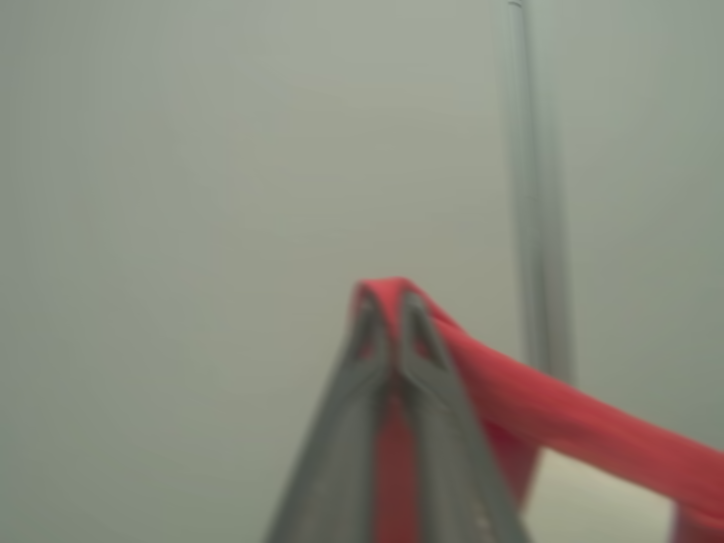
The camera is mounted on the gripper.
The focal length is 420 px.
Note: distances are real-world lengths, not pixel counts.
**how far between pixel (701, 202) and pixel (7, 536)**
About 86.0 cm, straight-line.

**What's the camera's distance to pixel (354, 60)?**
Maybe 44.6 cm.

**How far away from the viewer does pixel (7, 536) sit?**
43.4 cm or so.

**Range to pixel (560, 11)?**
45.6 cm or so.

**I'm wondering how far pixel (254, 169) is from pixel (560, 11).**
They're about 38.6 cm apart.

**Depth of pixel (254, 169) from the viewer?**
The camera is 44.7 cm from pixel (254, 169).

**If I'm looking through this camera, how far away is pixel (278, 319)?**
About 48.0 cm from the camera.

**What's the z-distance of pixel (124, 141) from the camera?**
43.0 cm from the camera.

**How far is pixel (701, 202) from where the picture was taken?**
I'd estimate 48.0 cm.

